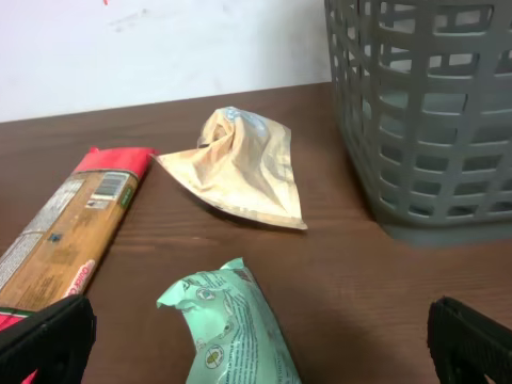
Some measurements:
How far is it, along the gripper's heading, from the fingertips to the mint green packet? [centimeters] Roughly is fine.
11
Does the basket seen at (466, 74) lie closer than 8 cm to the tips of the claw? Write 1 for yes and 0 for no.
0
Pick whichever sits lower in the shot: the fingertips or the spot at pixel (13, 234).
the fingertips
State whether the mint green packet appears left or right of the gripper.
left
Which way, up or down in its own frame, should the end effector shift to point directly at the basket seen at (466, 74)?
up
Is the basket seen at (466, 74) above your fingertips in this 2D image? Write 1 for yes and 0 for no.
1
